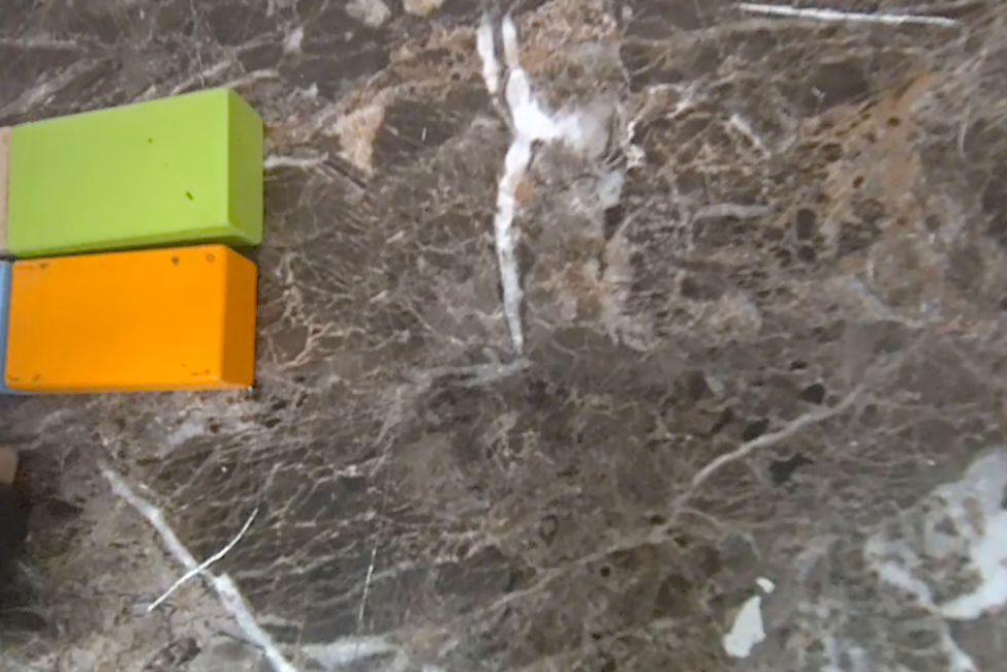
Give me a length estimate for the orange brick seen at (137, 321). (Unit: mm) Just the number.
60
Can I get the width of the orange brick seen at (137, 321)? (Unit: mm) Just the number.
29
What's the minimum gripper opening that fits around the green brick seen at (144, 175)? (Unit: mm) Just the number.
31
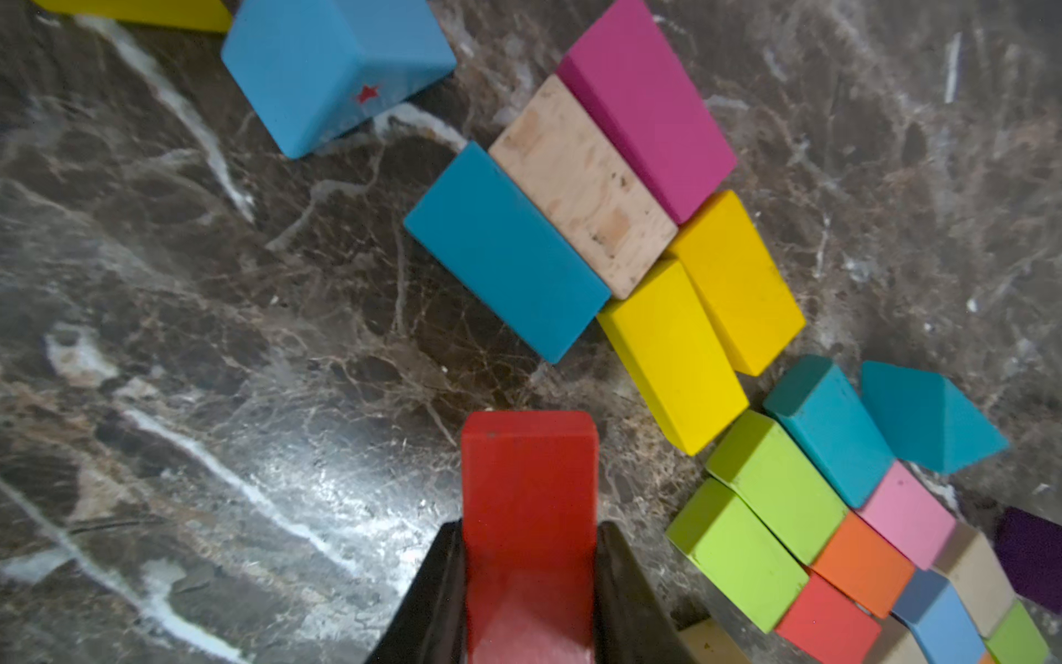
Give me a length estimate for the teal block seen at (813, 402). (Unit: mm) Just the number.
63
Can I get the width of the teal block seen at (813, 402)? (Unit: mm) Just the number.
31
